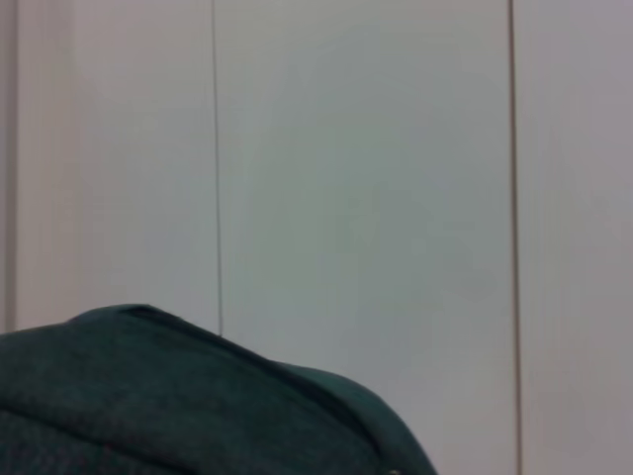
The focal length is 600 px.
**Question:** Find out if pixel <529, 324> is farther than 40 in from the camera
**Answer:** No

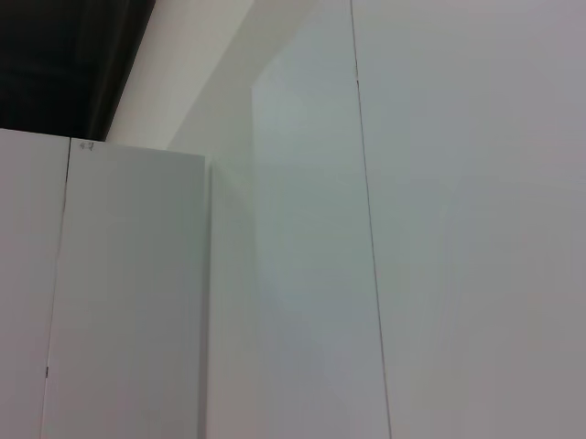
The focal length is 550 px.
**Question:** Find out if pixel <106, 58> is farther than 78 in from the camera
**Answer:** Yes

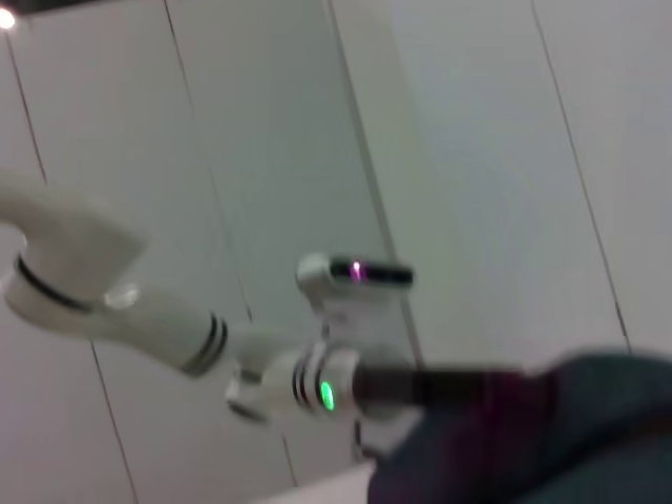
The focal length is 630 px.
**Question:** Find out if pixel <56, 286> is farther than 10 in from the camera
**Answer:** Yes

